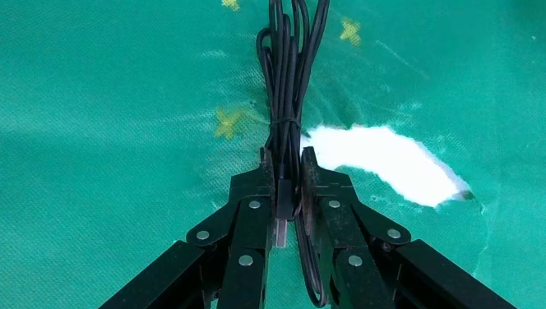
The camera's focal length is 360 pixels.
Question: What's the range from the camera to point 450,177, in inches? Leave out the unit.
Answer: 8.0

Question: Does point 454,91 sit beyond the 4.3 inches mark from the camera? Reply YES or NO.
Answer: YES

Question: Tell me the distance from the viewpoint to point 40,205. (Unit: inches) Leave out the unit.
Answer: 6.1

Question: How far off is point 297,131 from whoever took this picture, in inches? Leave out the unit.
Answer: 6.3

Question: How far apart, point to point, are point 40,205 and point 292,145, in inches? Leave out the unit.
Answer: 4.5

